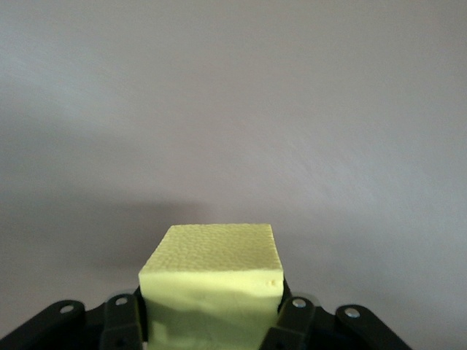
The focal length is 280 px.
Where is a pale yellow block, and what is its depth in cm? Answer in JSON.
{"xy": [211, 280], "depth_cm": 11.3}
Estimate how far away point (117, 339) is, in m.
0.085
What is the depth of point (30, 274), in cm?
23.7
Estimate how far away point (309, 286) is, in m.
0.273
